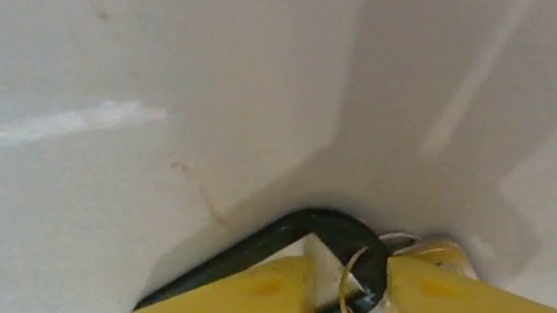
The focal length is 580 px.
**Question:** So how far away from us is the keys near (334, 227) in this picture? No need to be exact.
**Answer:** Approximately 3 inches

